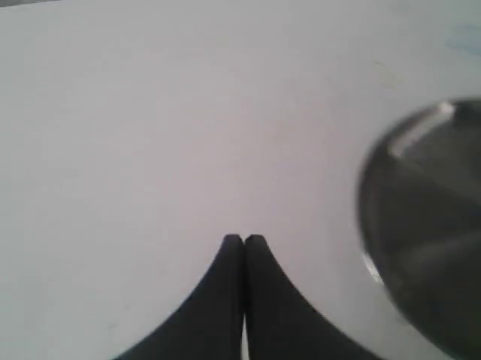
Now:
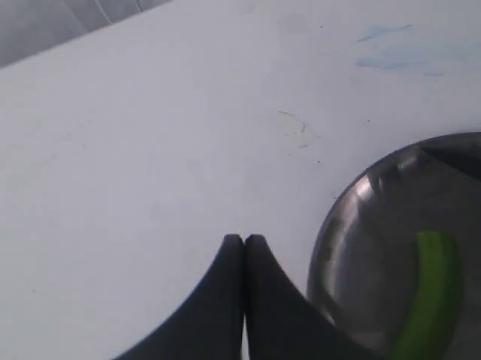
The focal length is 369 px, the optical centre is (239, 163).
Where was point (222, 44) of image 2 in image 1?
[334, 20]
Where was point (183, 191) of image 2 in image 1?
[284, 105]
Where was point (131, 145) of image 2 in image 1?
[248, 69]
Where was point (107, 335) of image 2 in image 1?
[212, 175]
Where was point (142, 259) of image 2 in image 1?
[245, 138]
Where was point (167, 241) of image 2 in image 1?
[267, 132]
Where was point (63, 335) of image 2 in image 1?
[179, 168]
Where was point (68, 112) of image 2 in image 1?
[202, 39]
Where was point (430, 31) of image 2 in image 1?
out of view
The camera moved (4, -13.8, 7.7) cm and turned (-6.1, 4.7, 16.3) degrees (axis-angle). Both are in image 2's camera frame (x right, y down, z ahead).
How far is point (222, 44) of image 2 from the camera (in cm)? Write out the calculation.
Same point in image 1: (334, 20)
Lens distortion: small
Corrected for the turn = (334, 20) rotated by (6.1, -4.7, -16.3) degrees = (256, -42)
Shift in y = -42 - 44 = -86 px
Pixels from centre = -42 - 163 = -205 px
Depth = (focal length * move down - pixels from centre * move ahead) / shift = (369 * (-13.8) - (-205) * 7.7) / (-86) = (-5092.2 - (-1578.5)) / (-86) = -3513.7 / (-86) = 40.9 cm
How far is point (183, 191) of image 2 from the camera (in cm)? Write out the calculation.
Same point in image 1: (284, 105)
Lens distortion: small
Corrected for the turn = (284, 105) rotated by (6.1, -4.7, -16.3) degrees = (231, 58)
Shift in y = 58 - 191 = -133 px
Pixels from centre = 58 - 163 = -105 px
Depth = (focal length * move down - pixels from centre * move ahead) / shift = (369 * (-13.8) - (-105) * 7.7) / (-133) = (-5092.2 - (-808.5)) / (-133) = -4283.7 / (-133) = 32.2 cm
